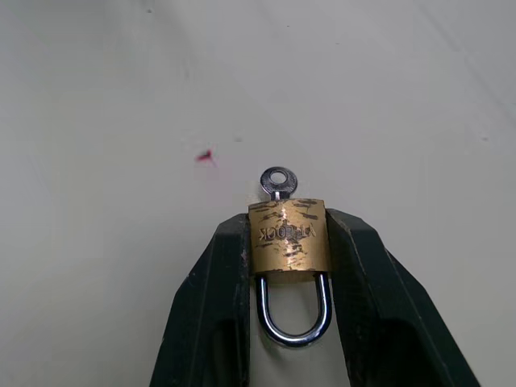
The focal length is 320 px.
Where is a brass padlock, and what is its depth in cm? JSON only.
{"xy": [289, 231], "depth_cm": 9.0}
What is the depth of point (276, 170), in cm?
11.2
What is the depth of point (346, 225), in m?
0.08
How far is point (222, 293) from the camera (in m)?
0.07
